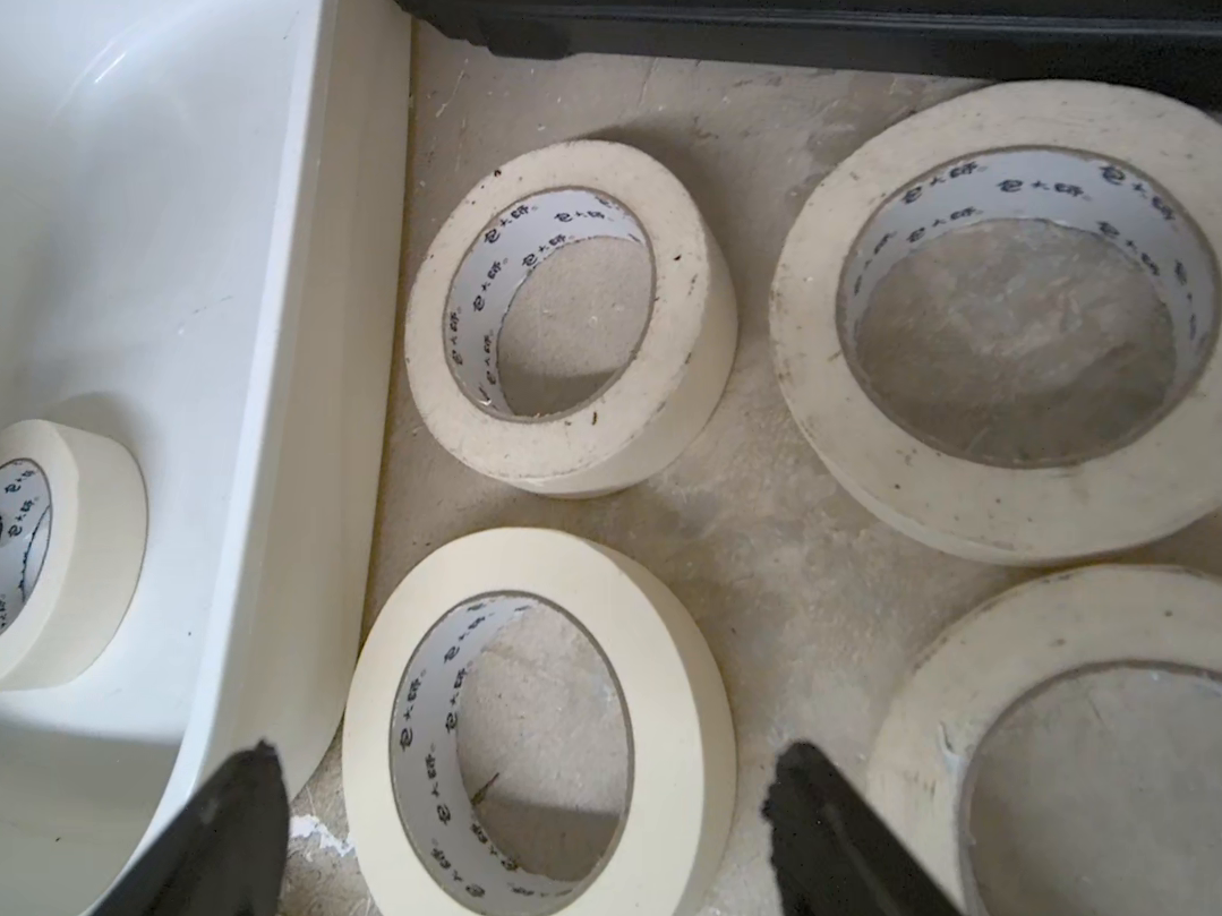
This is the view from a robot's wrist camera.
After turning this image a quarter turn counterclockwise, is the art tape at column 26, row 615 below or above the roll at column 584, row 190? Below.
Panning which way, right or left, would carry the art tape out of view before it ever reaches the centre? Right.
